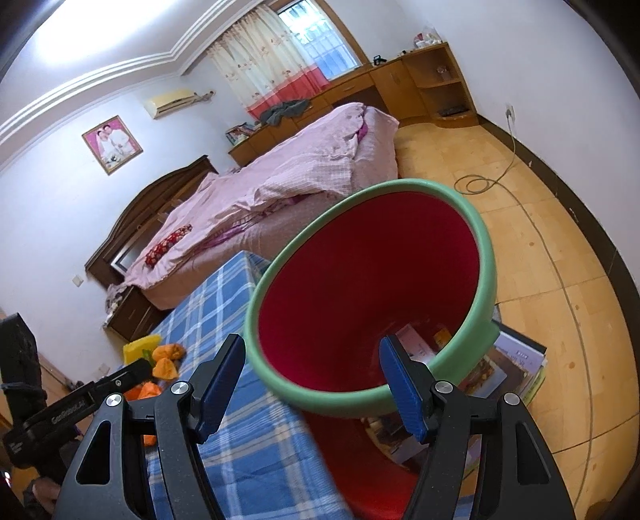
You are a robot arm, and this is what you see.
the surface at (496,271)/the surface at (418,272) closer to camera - The surface at (496,271)
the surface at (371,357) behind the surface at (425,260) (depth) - 74 millimetres
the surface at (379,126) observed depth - 1444 millimetres
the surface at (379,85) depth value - 2085 millimetres
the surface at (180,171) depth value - 2467 millimetres
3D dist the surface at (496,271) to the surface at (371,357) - 268 millimetres
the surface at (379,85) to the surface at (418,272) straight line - 2787 millimetres
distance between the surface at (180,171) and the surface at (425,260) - 3036 millimetres
